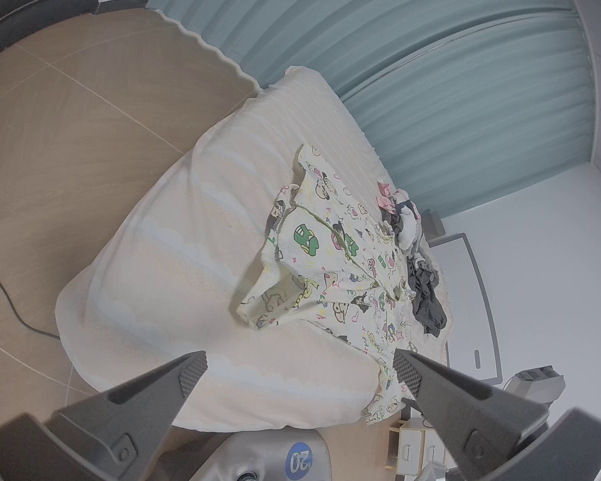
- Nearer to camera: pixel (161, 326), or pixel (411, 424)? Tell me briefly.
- Pixel (161, 326), I think.
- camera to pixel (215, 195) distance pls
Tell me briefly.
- Around 0.210 m.
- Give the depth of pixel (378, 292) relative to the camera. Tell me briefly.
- 0.423 m.
